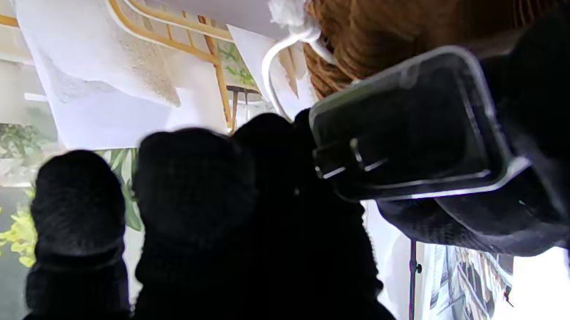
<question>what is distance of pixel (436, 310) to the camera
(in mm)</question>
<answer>1311 millimeters from the camera.</answer>
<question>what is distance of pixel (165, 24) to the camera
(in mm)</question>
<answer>564 millimeters from the camera.</answer>
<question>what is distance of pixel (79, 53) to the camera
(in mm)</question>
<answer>452 millimeters from the camera.</answer>
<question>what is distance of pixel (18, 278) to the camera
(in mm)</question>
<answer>400 millimeters from the camera.</answer>
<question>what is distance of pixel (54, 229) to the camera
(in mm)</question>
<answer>79 millimeters from the camera.</answer>
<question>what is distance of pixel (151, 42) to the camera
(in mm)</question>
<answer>543 millimeters from the camera.</answer>
